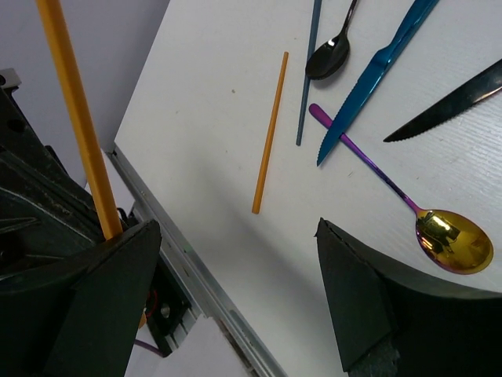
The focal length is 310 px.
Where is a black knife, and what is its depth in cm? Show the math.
Pixel: (485, 84)
Edges: (442, 99), (453, 116)
Size in the image = √((453 - 442)² + (116 - 99)²) = 20 px
Actual size ≈ 1.6 cm
Depth = focal length × actual size / size in the image = 310 × 1.6 / 20 = 24.8 cm
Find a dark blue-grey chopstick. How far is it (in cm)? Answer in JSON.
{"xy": [316, 13], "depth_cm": 32.8}
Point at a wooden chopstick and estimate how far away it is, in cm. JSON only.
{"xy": [260, 184], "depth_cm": 35.4}
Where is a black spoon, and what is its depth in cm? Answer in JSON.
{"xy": [328, 58], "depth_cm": 29.9}
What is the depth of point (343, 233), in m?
0.123
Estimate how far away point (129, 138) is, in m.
0.575
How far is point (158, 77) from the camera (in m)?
0.529
